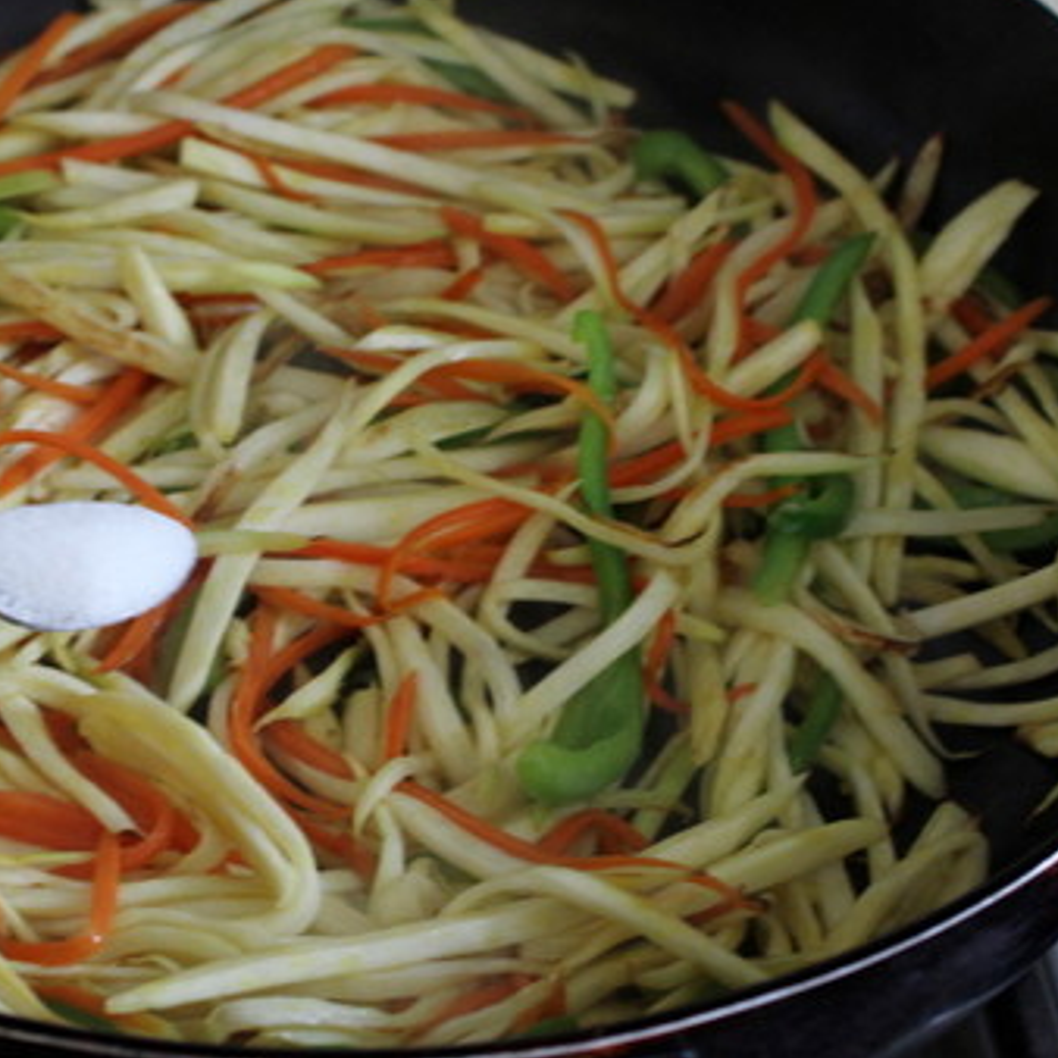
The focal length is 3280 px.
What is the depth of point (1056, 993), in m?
0.489
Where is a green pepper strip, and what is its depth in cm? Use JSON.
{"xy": [618, 687], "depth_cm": 49.5}
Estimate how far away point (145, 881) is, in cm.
47.7
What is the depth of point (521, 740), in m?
0.493
